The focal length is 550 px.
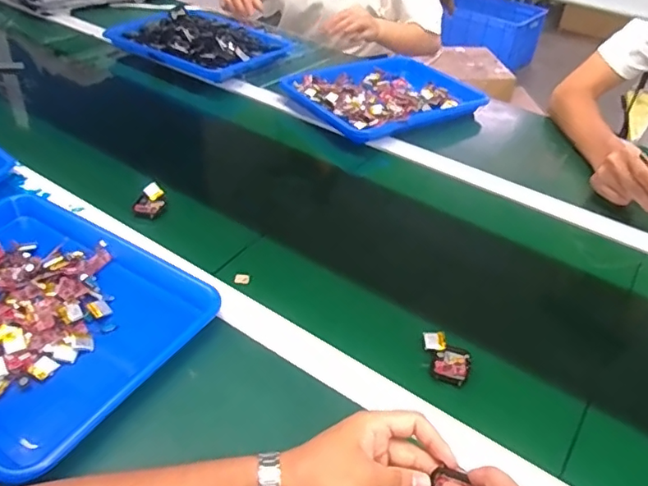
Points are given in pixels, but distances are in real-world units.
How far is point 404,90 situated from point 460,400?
2.118 feet

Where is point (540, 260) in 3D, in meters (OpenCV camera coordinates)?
(0.334, 0.027, 0.843)

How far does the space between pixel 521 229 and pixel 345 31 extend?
510 mm

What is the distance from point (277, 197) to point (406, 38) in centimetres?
54.4

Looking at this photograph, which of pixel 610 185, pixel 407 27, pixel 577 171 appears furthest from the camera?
pixel 407 27

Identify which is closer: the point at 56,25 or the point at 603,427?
the point at 603,427

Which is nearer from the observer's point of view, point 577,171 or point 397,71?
point 577,171

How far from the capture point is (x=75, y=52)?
4.277 ft

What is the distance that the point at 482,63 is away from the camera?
91.68 inches

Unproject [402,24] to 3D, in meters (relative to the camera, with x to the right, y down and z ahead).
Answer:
(0.172, -0.483, 1.207)

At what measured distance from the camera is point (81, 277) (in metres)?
0.57

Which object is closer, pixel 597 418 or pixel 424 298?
pixel 597 418

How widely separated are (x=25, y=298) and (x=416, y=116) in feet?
2.13

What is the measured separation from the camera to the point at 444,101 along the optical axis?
0.97 meters

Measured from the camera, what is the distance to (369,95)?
0.96 m

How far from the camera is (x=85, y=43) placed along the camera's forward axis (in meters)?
1.28

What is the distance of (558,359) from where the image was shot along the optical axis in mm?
1229

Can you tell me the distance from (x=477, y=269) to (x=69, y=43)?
1075 mm

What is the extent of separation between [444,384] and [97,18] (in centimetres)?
117.9

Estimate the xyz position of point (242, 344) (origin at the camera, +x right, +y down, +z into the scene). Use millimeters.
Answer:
(-81, 101, 543)

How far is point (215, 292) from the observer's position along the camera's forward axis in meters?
0.57

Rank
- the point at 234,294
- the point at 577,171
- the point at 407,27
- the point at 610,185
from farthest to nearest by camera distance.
the point at 407,27
the point at 577,171
the point at 610,185
the point at 234,294

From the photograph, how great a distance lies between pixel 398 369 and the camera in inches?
21.96
